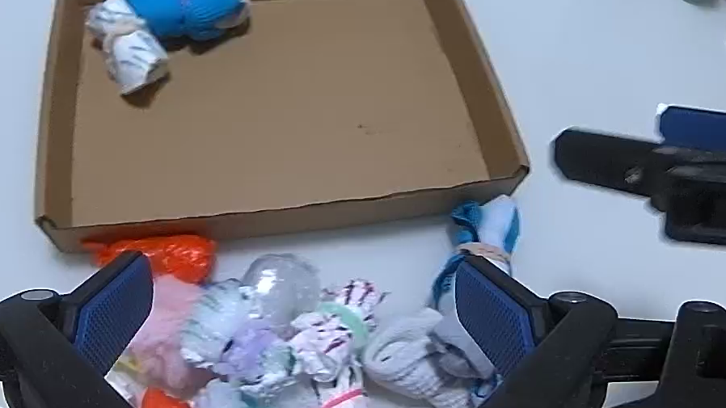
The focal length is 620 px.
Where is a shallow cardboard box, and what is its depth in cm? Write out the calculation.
Location: (356, 102)
Edges: (40, 114), (494, 74)
Size in pixels = √((494 − 40)² + (114 − 74)²) = 456 px
True size ≈ 31.4 cm
Distance = focal length × true size ÷ size in pixels = 620 × 31.4 ÷ 456 = 42.7 cm
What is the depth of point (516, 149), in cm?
38.8
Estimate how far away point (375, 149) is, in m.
0.422
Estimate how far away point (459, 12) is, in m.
0.456
